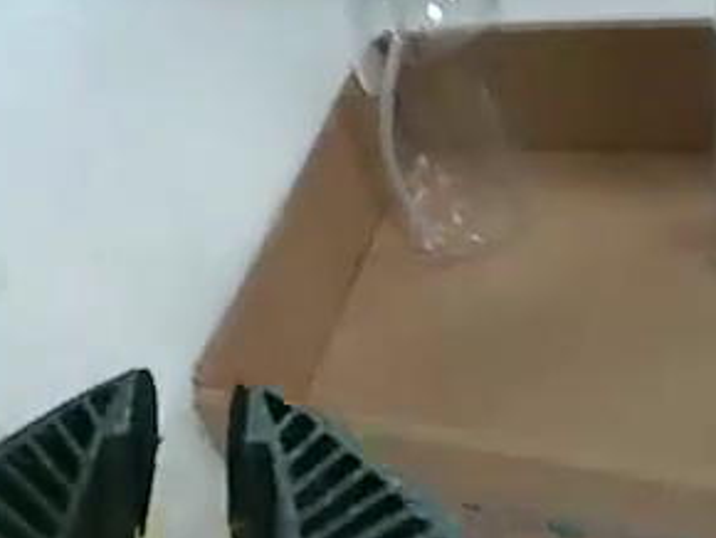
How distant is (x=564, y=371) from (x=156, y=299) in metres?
0.15

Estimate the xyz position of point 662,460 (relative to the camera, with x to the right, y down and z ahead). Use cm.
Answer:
(7.6, 4.8, 29.6)

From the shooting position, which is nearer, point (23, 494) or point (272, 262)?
point (23, 494)

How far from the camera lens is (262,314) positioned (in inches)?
12.01

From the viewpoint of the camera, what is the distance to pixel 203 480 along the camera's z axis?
1.077 ft

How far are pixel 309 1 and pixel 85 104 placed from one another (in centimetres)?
11.1

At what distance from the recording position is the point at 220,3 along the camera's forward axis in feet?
1.69

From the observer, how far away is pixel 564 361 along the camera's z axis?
32.3cm

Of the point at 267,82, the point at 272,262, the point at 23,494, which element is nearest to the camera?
the point at 23,494

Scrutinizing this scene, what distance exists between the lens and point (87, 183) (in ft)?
1.49

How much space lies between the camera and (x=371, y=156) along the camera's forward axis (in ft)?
1.16

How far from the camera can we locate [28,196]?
456 mm

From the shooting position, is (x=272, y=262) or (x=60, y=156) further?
(x=60, y=156)

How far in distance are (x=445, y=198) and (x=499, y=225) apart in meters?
0.02

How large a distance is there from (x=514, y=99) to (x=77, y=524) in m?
0.28

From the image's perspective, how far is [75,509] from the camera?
0.11 m

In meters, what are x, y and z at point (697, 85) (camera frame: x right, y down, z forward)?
(0.096, -0.053, 0.332)

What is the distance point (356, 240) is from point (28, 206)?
6.54 inches

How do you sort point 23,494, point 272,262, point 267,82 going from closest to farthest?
1. point 23,494
2. point 272,262
3. point 267,82

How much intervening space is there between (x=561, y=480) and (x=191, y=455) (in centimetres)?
12.9

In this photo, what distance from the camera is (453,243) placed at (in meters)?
0.36

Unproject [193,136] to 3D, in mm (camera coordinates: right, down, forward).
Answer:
(-68, -55, 454)
